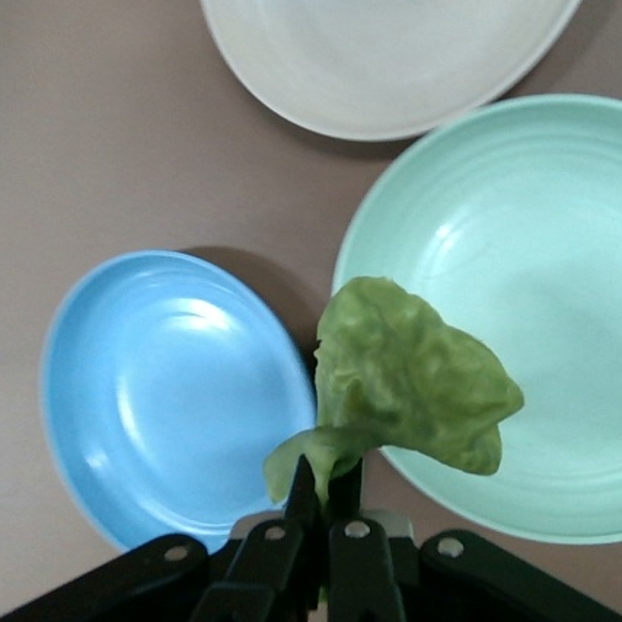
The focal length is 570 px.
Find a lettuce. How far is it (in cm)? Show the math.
Location: (404, 380)
Edge pixels: (315, 383), (500, 454)
Size in pixels = sqrt((500 - 315)**2 + (454 - 383)**2) = 198 px
Real size ~ 5.9 cm
Depth = focal length * real size / size in pixels = 570 * 5.9 / 198 = 17.0 cm
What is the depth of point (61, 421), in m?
0.376
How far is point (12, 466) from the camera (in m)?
0.438
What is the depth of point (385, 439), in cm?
16.1
